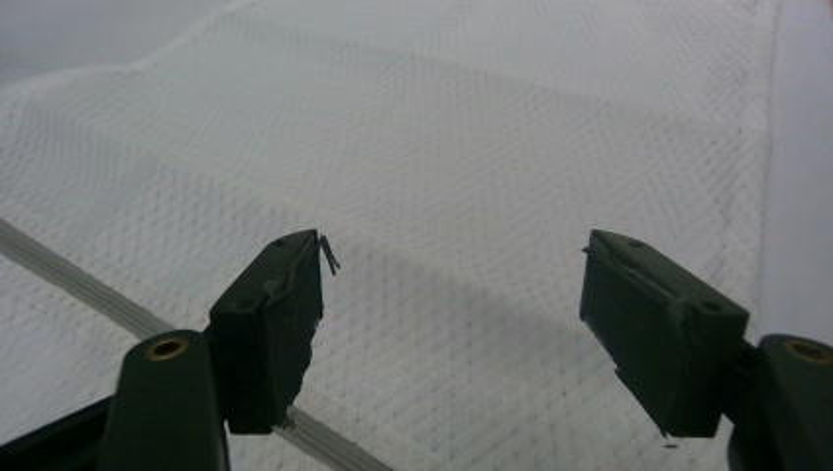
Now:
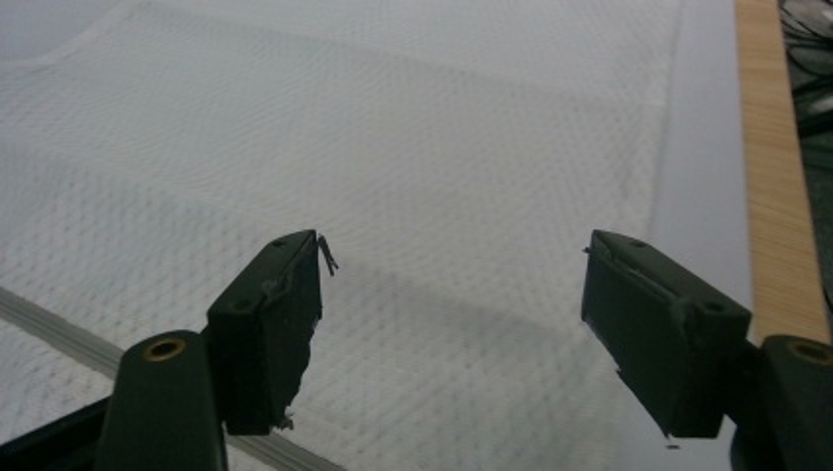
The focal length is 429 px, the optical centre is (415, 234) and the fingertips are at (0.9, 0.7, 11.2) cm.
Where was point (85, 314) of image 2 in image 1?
[171, 309]
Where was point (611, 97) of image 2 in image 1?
[705, 119]
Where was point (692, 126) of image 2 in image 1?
[800, 152]
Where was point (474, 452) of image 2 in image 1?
out of view
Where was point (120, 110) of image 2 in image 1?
[205, 113]
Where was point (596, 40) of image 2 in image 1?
[683, 61]
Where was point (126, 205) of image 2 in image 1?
[212, 202]
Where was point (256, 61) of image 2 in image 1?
[334, 72]
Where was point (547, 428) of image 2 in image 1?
out of view
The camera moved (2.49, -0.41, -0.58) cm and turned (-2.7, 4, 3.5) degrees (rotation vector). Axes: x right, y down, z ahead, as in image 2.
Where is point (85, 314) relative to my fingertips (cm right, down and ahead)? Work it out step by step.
Same point in image 1: (171, 309)
Lens distortion: small
With the camera's turn undone = (171, 309) rotated by (2.7, -4, -3.5) degrees = (137, 307)
Shift in x = 137 - 85 = 52 px
Pixels from centre = 137 - 415 = -278 px
Depth = (focal length * move right - pixels from centre * move ahead) / shift = (429 * 2.49 - (-278) * (-0.58)) / 52 = (1068.21 - 161.24) / 52 = 906.97 / 52 = 17.4 cm
Right of the camera = (x - centre x) * depth / focal length = (85 - 415) * 17.4 / 429 = -13.4 cm
Down from the camera = (y - centre y) * depth / focal length = (314 - 234) * 17.4 / 429 = 3.2 cm
From the fingertips = (right, down, depth) - fingertips = (-13.4, 3.2, 17.4) - (0.9, 0.7, 11.2) = (-14.3, 2.5, 6.2) cm
Between the fingers? no
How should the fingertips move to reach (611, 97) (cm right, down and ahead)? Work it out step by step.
Same point in image 1: (705, 119)
Lens distortion: small
With the camera's turn undone = (705, 119) rotated by (2.7, -4, -3.5) degrees = (659, 86)
Shift in x = 659 - 611 = 48 px
Pixels from centre = 659 - 415 = 244 px
Depth = (focal length * move right - pixels from centre * move ahead) / shift = (429 * 2.49 - 244 * (-0.58)) / 48 = (1068.21 - (-141.52)) / 48 = 1209.73 / 48 = 25.2 cm
Right of the camera: about 11.6 cm
Down from the camera: about -8.2 cm
From the fingertips = (right, down, depth) - fingertips = (11.6, -8.2, 25.2) - (0.9, 0.7, 11.2) = (10.7, -8.9, 14.0) cm
Between the fingers? no
